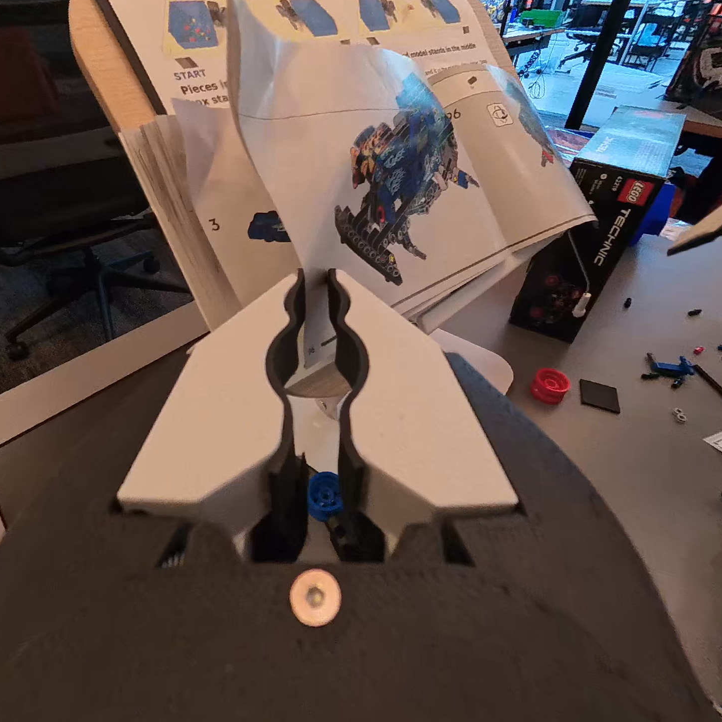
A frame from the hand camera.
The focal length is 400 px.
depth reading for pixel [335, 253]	151 mm
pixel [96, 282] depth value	1316 mm
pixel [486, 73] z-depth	257 mm
